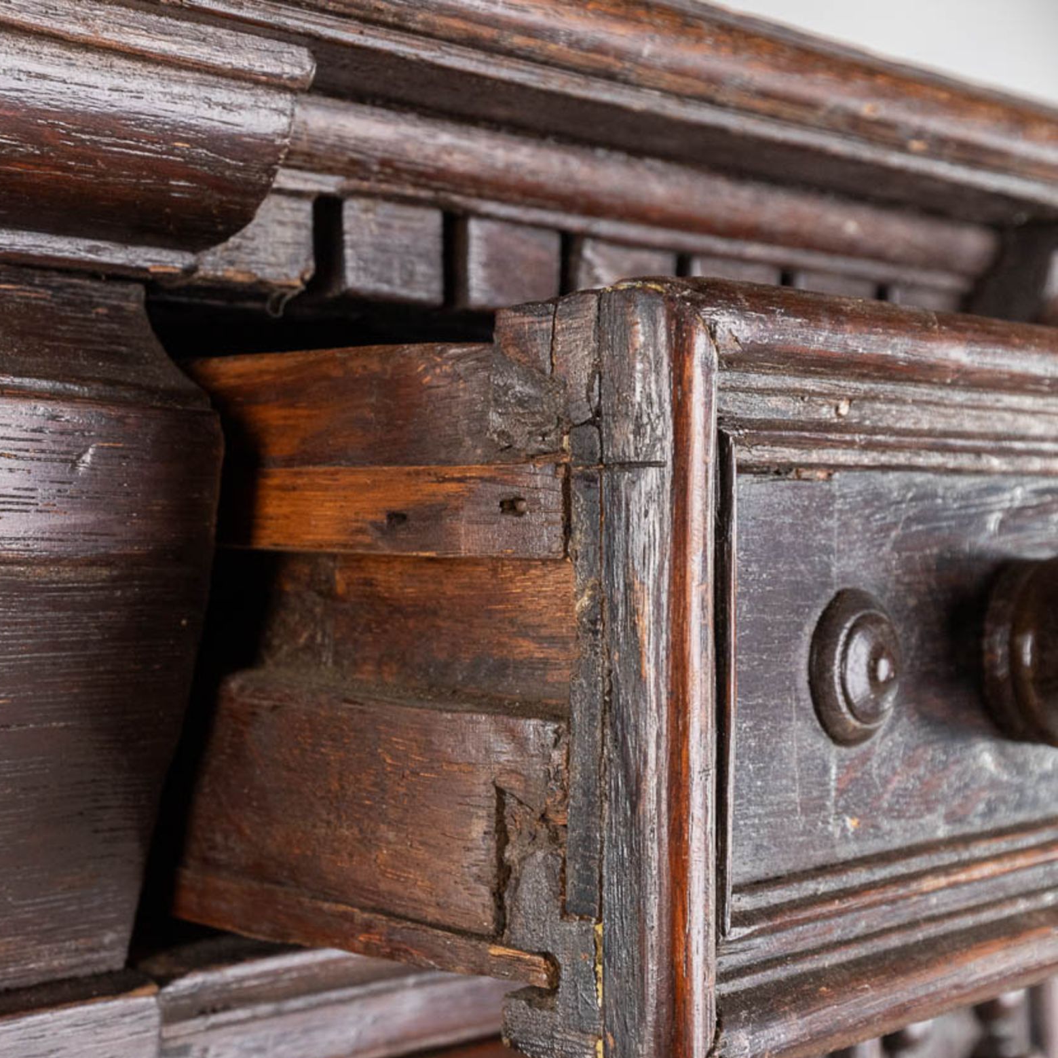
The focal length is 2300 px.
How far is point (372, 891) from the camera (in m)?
0.488
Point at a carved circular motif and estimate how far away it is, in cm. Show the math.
Pixel: (854, 668)
Opposite edges: (851, 746), (856, 588)
Size in the image = √((856 - 851)² + (746 - 588)²) = 158 px
Real size ≈ 3.3 cm
Depth = focal length × real size / size in the image = 2300 × 3.3 / 158 = 48.0 cm
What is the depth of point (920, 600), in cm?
51.0
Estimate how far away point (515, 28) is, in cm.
50.1
